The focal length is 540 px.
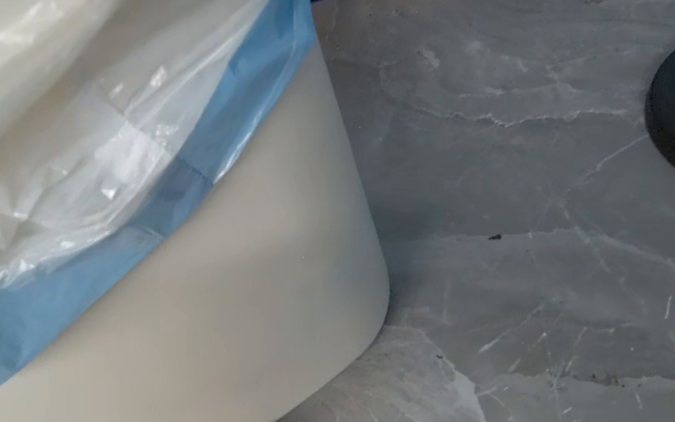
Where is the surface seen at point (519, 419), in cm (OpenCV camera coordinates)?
(8.8, 9.8, 29.2)

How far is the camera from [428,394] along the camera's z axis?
30.9cm

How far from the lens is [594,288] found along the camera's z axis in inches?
12.42

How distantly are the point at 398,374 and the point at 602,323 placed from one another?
106 millimetres

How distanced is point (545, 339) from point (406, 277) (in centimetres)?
8.0

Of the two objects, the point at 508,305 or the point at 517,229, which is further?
the point at 517,229

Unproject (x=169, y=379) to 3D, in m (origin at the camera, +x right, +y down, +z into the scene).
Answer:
(-0.070, 0.065, 0.214)

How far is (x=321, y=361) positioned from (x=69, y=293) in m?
0.172

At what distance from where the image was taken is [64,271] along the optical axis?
0.132 meters

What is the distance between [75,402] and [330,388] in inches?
6.46

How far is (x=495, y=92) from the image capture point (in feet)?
1.298

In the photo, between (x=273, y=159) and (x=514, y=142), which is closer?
(x=273, y=159)

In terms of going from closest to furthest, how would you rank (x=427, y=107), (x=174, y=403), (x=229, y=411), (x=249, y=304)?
1. (x=249, y=304)
2. (x=174, y=403)
3. (x=229, y=411)
4. (x=427, y=107)

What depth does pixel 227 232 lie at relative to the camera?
172 mm

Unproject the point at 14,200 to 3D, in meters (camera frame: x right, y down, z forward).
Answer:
(-0.068, -0.002, 0.104)

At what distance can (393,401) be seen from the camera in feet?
1.020

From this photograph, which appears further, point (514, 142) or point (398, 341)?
point (514, 142)

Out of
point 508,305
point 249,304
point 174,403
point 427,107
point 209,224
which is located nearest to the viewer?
point 209,224

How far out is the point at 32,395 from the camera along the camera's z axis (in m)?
0.174

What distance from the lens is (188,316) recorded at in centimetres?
19.1

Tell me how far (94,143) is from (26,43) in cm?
3.7

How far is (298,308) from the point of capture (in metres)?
0.237

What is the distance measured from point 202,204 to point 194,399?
0.392 ft
